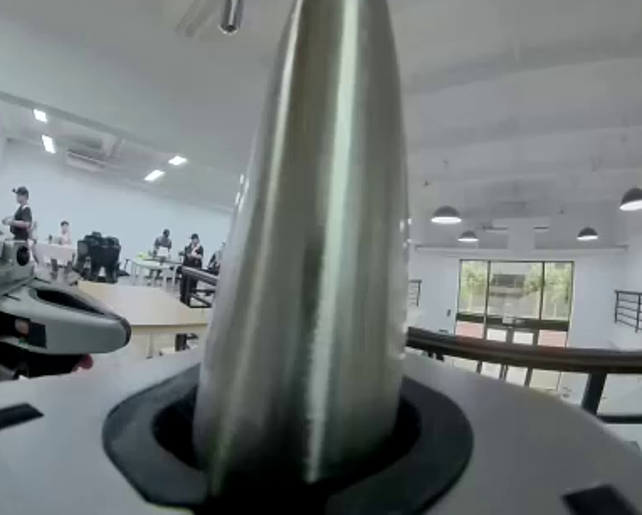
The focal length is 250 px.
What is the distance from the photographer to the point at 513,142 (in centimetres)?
372.5

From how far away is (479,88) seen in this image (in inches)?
108.72

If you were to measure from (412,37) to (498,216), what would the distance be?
5.46 m

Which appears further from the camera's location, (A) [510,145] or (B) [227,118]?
(A) [510,145]

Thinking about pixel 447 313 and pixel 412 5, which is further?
pixel 447 313

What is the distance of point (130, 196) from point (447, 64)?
7512 millimetres

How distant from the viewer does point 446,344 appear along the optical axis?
965 mm

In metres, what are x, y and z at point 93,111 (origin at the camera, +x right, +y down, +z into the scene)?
(-1.979, -1.211, 1.457)

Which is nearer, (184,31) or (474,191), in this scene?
(184,31)

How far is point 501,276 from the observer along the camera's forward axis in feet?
22.81

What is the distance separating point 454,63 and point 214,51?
2943mm

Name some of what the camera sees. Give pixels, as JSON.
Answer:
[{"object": "desk lamp", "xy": [315, 207]}]

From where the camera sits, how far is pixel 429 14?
1790mm

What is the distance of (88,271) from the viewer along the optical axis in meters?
3.41

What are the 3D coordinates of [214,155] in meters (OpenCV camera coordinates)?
(-1.195, -1.128, 2.530)

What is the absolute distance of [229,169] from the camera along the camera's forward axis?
2.72m

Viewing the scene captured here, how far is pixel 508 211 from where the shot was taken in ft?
19.19

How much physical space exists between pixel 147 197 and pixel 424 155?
708.2 cm
